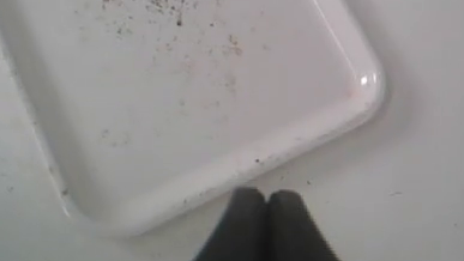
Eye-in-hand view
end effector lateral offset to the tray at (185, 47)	4.4 cm left
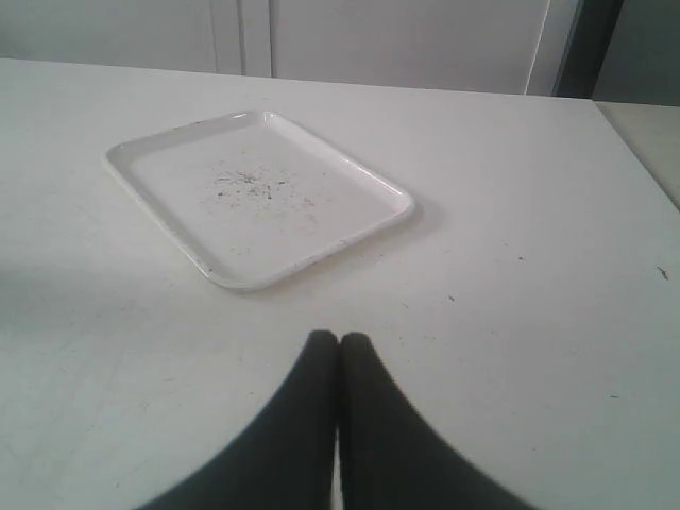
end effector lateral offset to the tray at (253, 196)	7.1 cm left
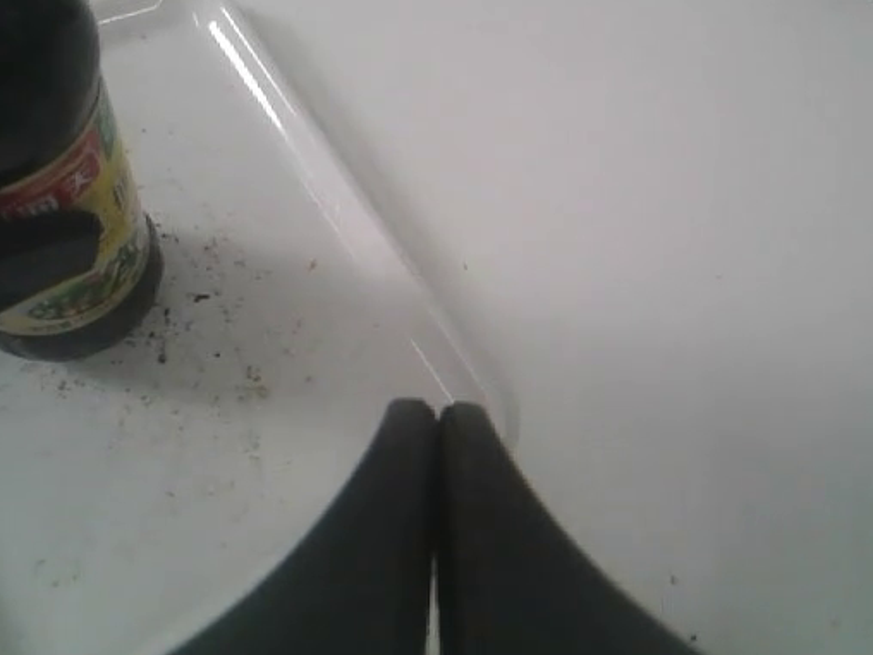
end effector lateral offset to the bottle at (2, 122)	9.1 cm left
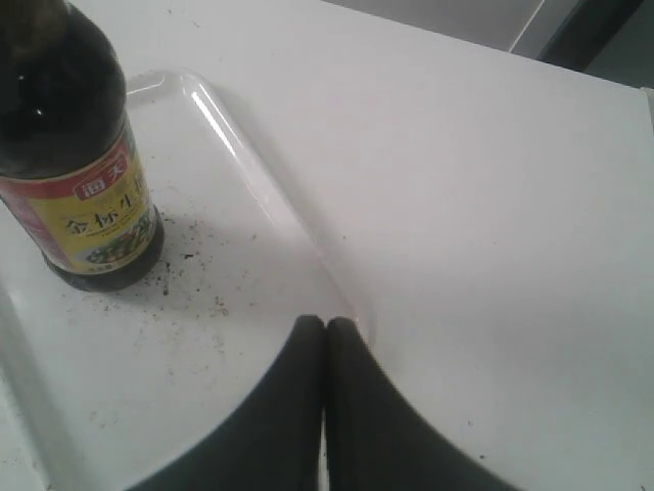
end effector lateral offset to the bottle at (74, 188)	9.8 cm left
